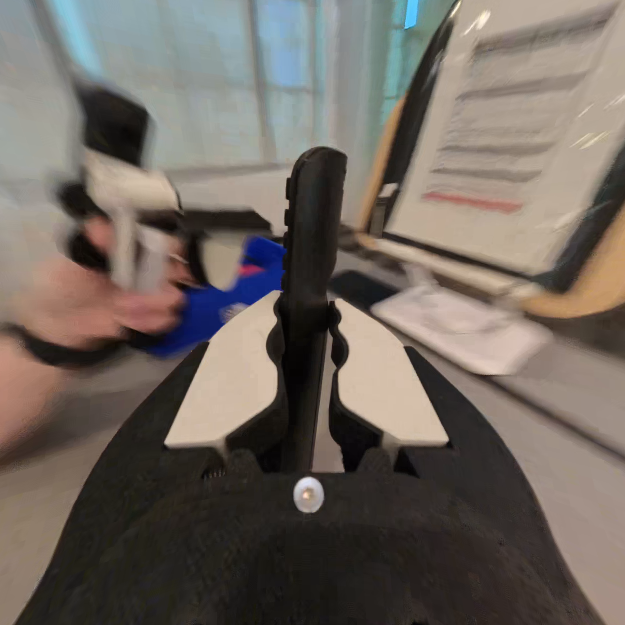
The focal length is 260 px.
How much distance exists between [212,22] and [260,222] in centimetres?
319.8

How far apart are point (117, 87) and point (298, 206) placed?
2.99 metres

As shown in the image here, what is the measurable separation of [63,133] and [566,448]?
309.5 centimetres

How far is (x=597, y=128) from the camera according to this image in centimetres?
23.8

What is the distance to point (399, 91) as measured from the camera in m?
3.56

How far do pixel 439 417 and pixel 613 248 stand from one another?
0.983 ft

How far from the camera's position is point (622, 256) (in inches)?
9.07

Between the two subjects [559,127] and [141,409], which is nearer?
[141,409]

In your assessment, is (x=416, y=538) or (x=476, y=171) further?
(x=476, y=171)

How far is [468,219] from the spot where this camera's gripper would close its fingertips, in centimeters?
28.5

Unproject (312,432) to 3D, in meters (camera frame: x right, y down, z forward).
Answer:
(0.000, 0.056, 0.123)

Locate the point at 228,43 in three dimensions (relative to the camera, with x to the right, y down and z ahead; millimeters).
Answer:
(-737, -2364, 2307)

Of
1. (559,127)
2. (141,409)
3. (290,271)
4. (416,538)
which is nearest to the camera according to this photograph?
(416,538)

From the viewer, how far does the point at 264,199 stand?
9.799 feet

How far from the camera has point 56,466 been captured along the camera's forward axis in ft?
0.95

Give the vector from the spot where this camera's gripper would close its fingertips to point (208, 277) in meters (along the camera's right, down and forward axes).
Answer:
(-0.085, -0.022, 0.072)

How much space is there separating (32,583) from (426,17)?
208.79 inches

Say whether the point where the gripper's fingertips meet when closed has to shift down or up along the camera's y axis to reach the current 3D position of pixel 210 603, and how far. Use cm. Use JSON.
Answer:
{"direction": "down", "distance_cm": 4.9}

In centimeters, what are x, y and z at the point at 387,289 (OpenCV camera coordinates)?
(16.4, -5.0, 57.1)

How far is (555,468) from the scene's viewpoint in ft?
0.84

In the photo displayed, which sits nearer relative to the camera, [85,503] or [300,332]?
[85,503]

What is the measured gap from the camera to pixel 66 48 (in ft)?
5.95

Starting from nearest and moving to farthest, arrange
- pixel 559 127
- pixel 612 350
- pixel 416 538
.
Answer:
pixel 416 538
pixel 559 127
pixel 612 350

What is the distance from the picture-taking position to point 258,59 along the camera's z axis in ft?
8.15

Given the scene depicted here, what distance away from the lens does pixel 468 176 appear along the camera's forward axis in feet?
1.05

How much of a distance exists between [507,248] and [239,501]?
0.35m

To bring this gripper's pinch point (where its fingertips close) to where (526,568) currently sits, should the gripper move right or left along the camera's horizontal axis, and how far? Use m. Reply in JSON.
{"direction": "right", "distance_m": 0.035}
